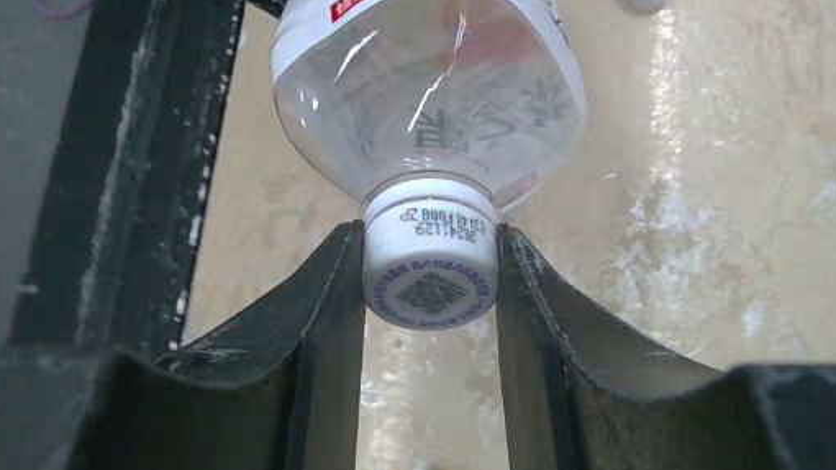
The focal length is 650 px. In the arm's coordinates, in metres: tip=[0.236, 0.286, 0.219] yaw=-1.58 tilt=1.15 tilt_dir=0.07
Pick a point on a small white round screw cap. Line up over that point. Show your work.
Small white round screw cap: pixel (428, 259)
Spot straight below the gripper: (433, 241)
Error right in the image ≈ 0.003 m
Error up in the image ≈ -0.006 m
Image right, in the arm's axes = (cos(yaw), sin(yaw)) = (cos(-1.58), sin(-1.58)) = (-0.009, -1.000)
Image up, in the arm's axes = (-sin(yaw), cos(yaw)) = (1.000, -0.009)
Move = error right * image right + error up * image up = 0.003 * (-0.009, -1.000) + (-0.006) * (1.000, -0.009) = (-0.006, -0.003) m
Goal = tip + move = (0.236, 0.286) + (-0.006, -0.003) = (0.230, 0.283) m
Distance to move = sqrt((-0.006)^2 + (-0.003)^2) = 0.007 m
Lined up to begin with (within 0.02 m)? 0.007 < 0.02, so yes
